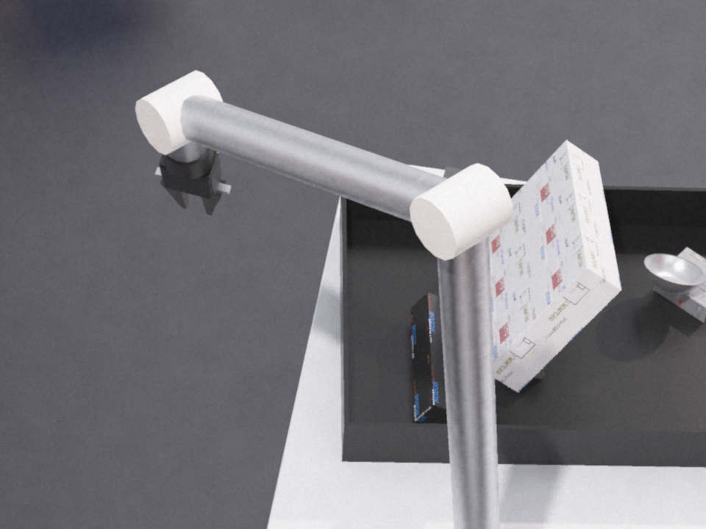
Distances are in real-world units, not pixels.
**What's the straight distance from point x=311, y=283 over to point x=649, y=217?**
Approximately 1.05 m.

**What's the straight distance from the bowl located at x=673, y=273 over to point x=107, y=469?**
Approximately 1.16 m.

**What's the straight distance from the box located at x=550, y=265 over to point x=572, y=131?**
Approximately 1.55 m.

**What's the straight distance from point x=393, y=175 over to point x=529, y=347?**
Approximately 0.55 m.

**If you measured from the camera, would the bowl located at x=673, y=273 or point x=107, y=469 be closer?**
Pretty sure it's the bowl located at x=673, y=273.

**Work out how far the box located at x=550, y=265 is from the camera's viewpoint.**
Somewhere near 2.31 m.

